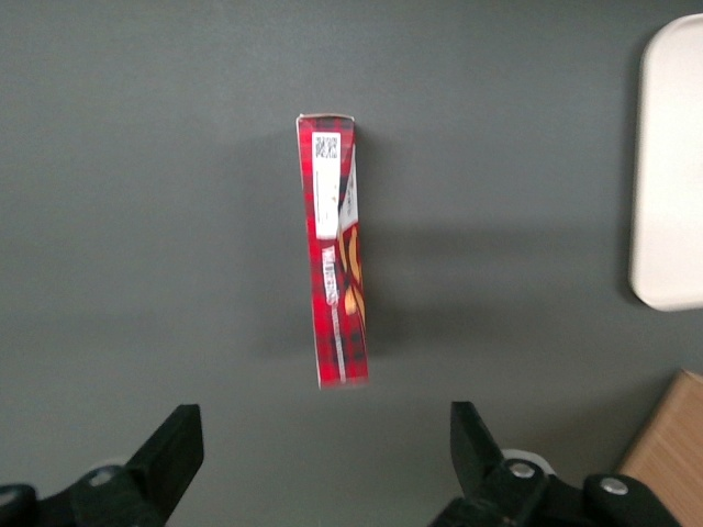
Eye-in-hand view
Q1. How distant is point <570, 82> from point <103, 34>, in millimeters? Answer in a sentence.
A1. The actual distance between point <103, 34> and point <570, 82> is close to 419 millimeters.

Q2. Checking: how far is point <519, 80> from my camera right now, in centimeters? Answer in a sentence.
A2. The camera is separated from point <519, 80> by 38.3 centimeters.

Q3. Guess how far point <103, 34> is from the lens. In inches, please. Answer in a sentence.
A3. The camera sees point <103, 34> at a depth of 14.7 inches.

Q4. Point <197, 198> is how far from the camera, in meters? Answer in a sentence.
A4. The estimated depth of point <197, 198> from the camera is 0.411 meters.

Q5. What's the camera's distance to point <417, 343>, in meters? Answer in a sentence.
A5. The distance from the camera to point <417, 343> is 0.452 meters.

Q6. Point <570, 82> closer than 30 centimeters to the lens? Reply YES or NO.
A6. NO.

